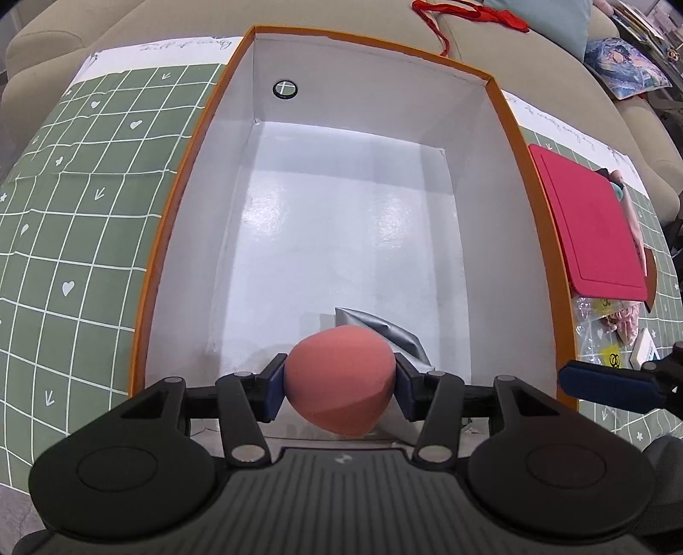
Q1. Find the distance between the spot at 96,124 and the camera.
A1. Roughly 25.9 cm from the viewpoint.

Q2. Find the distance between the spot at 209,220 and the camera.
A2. Roughly 19.3 cm from the viewpoint.

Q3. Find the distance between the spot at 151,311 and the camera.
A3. Roughly 11.6 cm from the viewpoint.

